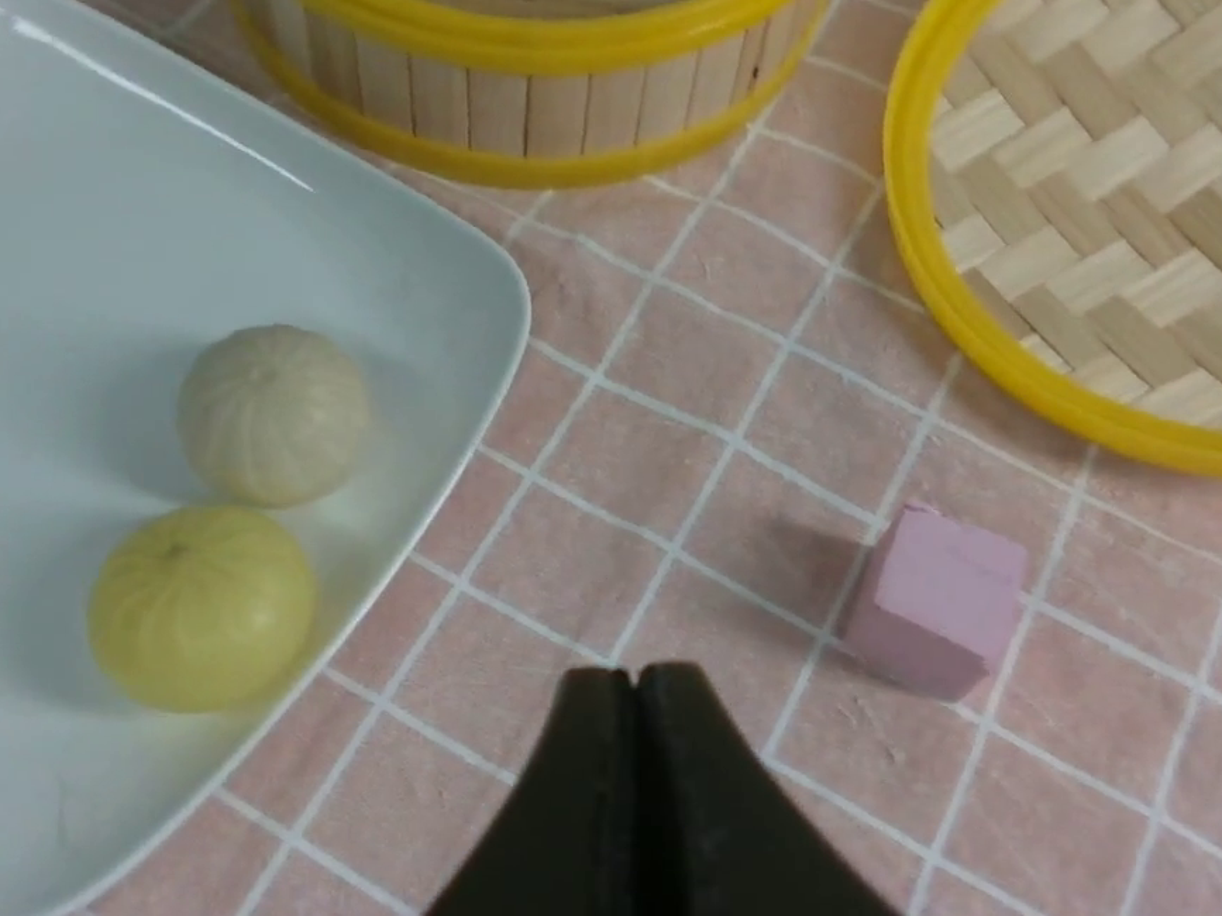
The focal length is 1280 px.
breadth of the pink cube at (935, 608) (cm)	4
